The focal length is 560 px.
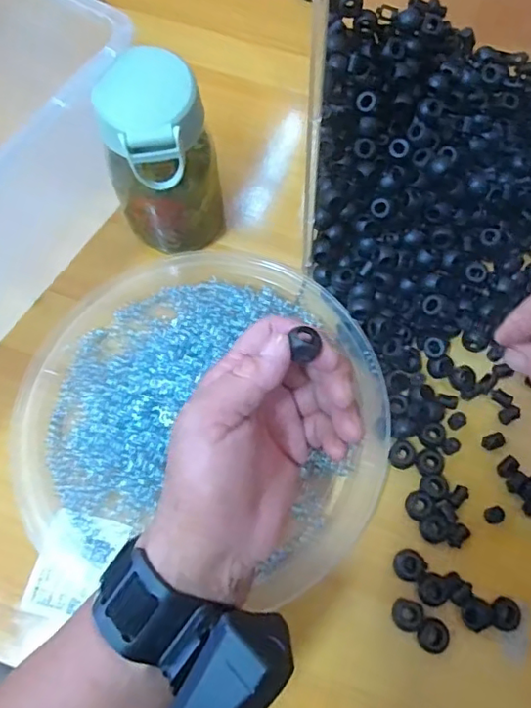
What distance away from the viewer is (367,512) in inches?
14.00

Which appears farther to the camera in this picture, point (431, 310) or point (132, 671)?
point (431, 310)

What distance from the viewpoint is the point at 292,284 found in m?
0.415

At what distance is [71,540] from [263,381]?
0.603 feet

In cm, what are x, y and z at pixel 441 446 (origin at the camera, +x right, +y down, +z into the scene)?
(11.6, 6.0, 37.1)

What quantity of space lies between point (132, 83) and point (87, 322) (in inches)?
6.54

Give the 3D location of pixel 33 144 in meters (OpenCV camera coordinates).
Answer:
(-0.127, -0.116, 0.308)

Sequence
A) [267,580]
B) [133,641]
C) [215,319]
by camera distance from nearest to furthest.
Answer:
[133,641] < [267,580] < [215,319]

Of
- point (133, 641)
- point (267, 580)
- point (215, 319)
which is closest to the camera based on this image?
point (133, 641)

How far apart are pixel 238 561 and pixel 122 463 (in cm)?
11.9

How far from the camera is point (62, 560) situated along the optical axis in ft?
1.177

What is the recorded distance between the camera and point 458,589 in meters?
0.342

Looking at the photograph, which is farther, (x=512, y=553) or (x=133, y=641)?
(x=512, y=553)

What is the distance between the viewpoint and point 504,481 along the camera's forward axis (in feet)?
1.201

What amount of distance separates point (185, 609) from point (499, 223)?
32.8cm

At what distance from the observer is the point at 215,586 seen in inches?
10.60

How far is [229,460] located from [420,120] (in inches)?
10.73

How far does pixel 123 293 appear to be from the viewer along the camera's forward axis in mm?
413

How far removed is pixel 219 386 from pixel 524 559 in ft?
0.751

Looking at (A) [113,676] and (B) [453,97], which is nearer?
(A) [113,676]

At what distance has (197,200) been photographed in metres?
0.387

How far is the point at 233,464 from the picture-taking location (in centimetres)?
25.7

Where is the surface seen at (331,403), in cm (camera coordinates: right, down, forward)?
(3.3, 2.4, 28.3)
